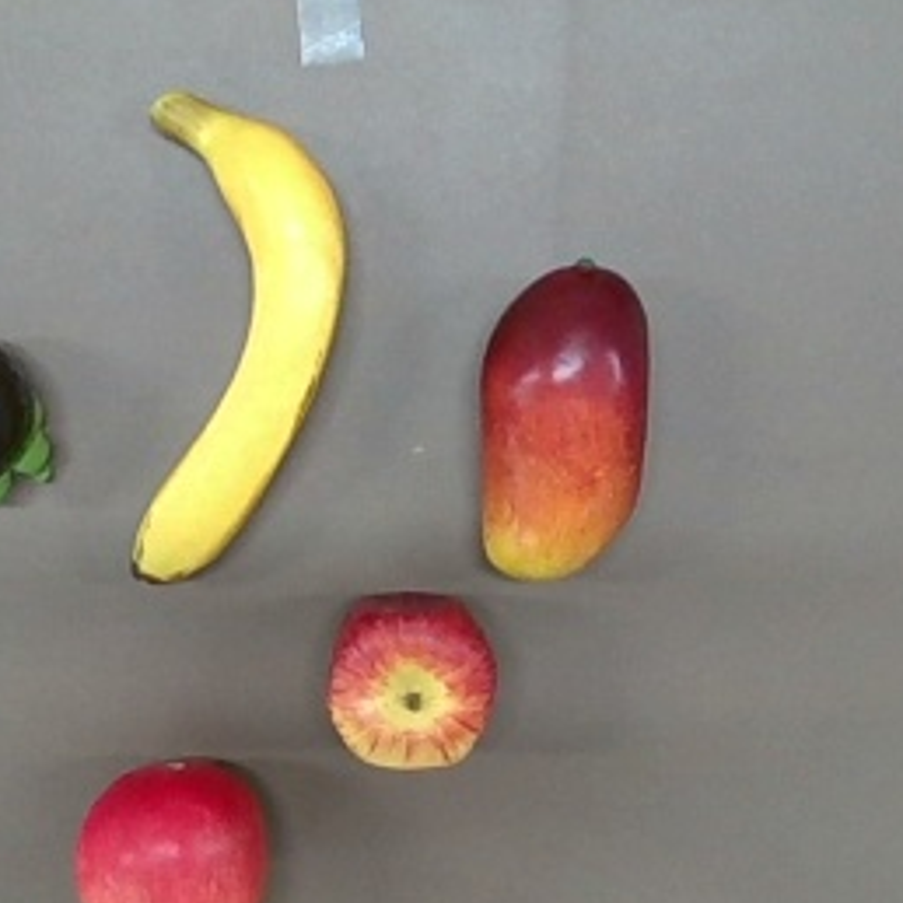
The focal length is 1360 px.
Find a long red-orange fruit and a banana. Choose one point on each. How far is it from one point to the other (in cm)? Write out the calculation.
Long red-orange fruit: pixel (565, 355), depth ≈ 48.9 cm
Banana: pixel (278, 197), depth ≈ 50.7 cm
Difference across the image ≈ 12.1 cm
Depth difference = 50.7 − 48.9 = 1.8 cm
Total distance = √(difference across the image² + depth difference²) = √(12.1² + 1.8²) = 12.2 cm
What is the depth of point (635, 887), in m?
0.582
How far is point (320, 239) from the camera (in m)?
0.509
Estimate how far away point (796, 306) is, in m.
0.540
